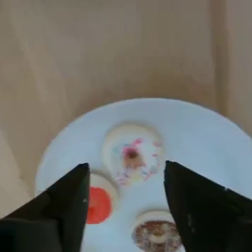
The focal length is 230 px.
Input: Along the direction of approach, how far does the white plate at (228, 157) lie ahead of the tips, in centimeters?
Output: Around 7.7 centimeters forward.
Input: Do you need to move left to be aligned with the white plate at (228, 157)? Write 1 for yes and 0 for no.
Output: 0
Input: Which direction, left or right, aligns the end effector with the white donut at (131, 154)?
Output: Confirmed: right.
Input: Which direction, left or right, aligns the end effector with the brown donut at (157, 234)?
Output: It's right for the brown donut at (157, 234).
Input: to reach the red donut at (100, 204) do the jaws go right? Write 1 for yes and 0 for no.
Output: 0
